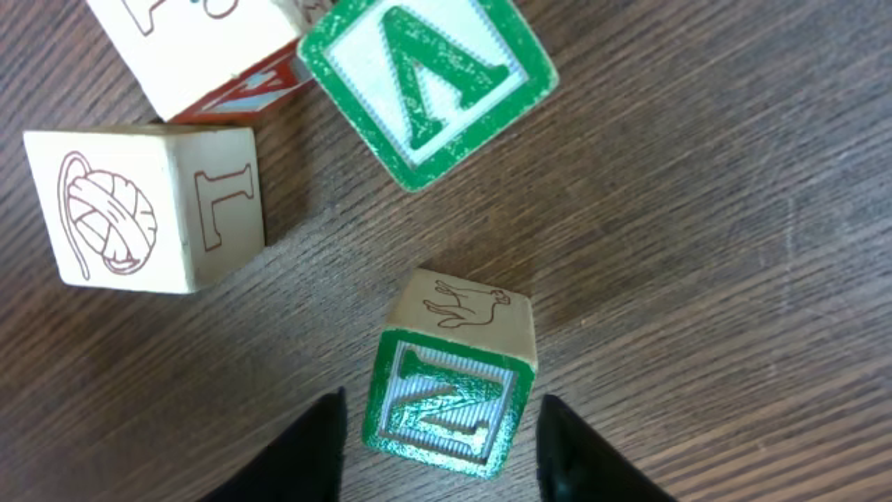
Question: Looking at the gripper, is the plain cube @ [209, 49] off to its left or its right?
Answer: left

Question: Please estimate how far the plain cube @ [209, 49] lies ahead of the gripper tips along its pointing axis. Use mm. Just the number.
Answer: 5

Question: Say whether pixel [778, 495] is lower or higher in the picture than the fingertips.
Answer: lower

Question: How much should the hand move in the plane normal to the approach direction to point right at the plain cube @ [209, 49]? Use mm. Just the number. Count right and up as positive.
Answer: [-36, 70]

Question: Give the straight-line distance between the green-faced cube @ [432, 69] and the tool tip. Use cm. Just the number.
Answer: 6.8

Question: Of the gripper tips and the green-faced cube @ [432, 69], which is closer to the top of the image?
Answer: the green-faced cube @ [432, 69]

